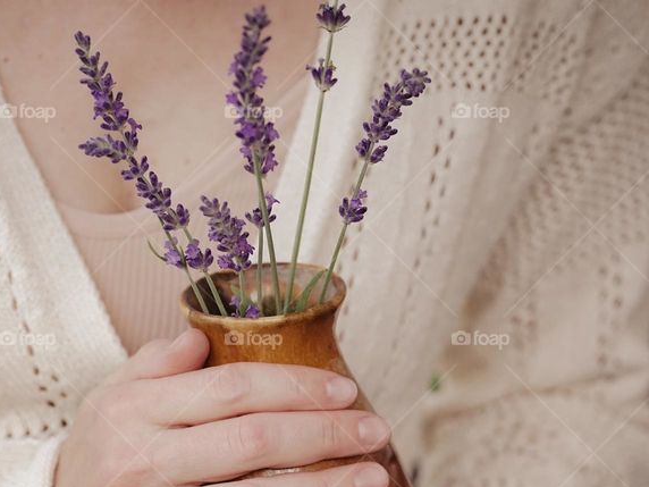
From the viewpoint of this photo, the lavender sprig at x=254, y=117 is 48 cm away.
